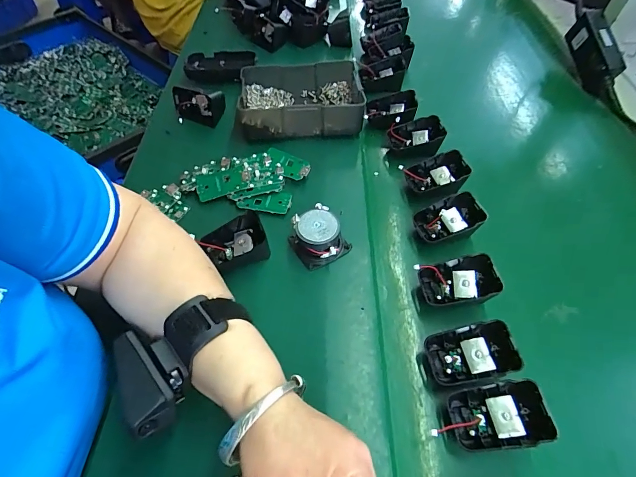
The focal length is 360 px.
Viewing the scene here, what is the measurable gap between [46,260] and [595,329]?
89.2 cm

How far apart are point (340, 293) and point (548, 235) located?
2.127 ft

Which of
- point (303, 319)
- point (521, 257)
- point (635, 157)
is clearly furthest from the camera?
point (521, 257)

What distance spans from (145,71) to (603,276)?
1.23 meters

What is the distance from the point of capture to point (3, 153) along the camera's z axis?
20.1 centimetres

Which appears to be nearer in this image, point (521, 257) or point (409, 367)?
point (409, 367)

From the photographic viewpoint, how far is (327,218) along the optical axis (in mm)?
363

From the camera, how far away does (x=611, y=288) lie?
2.242 feet

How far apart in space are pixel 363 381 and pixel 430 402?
0.06 metres

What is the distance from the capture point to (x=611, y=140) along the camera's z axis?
57.4 centimetres

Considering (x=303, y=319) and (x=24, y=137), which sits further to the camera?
(x=303, y=319)

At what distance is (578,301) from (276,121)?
0.70 m

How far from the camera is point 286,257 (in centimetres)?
37.8

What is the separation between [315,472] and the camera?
182 mm

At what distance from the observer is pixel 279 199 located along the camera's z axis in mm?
418

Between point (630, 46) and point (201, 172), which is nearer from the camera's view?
point (201, 172)

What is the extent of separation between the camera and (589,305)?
0.72 metres

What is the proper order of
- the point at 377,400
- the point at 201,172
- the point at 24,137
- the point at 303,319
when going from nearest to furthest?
the point at 24,137
the point at 377,400
the point at 303,319
the point at 201,172

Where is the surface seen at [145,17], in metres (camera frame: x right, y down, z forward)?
(-0.538, -0.691, 1.121)

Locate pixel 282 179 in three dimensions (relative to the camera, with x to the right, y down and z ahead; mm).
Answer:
(-42, -70, 425)

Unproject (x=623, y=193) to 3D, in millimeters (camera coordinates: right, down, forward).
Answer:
(517, -76, 608)

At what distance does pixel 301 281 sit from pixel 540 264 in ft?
2.19

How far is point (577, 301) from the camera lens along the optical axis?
0.73 meters
